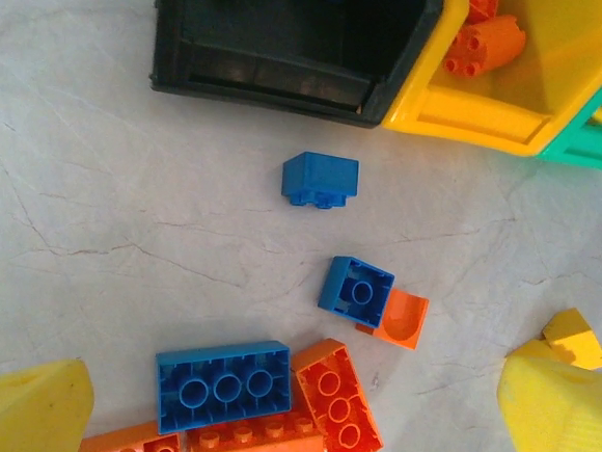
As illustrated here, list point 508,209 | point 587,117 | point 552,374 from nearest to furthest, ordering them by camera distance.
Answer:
point 552,374
point 587,117
point 508,209

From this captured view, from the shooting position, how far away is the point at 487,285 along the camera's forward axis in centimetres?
29.1

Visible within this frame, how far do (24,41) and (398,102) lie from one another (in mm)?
182

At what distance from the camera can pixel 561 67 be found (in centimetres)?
24.4

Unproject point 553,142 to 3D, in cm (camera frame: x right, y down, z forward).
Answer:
(16.1, -5.3, 26.1)

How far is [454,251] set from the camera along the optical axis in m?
0.281

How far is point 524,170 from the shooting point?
1.020 ft

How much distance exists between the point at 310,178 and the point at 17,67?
147 mm

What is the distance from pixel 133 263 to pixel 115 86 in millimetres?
89

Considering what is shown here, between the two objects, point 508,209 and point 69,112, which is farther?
point 508,209

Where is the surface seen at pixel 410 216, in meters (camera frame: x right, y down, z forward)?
(0.071, -0.006, 0.268)

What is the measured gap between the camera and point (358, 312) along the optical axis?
0.233 m

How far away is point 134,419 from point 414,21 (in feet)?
0.752

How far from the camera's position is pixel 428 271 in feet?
0.889

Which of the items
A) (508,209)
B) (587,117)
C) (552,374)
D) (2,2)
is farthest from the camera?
(508,209)

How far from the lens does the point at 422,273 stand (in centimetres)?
26.9

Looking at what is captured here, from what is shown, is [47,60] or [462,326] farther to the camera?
[462,326]

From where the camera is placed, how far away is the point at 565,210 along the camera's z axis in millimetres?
327

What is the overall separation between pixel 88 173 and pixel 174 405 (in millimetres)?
118

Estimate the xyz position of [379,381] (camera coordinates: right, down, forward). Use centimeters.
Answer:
(4.8, 9.6, 25.3)

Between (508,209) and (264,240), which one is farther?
(508,209)

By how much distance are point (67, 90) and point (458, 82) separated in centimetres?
23.8

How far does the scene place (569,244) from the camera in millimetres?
327
